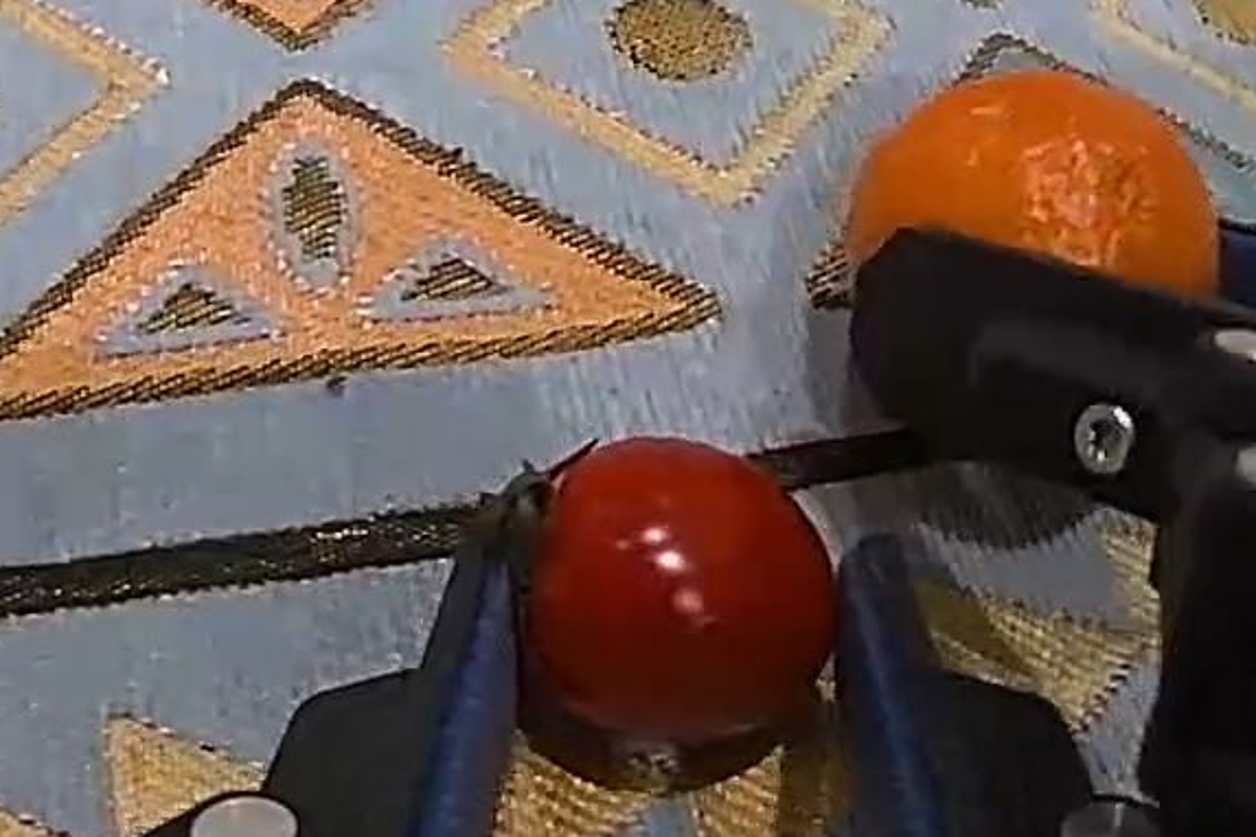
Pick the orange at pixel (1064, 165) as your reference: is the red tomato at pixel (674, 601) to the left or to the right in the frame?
Left.
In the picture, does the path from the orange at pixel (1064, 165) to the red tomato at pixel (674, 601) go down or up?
Down.
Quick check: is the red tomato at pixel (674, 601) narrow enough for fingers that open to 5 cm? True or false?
True.
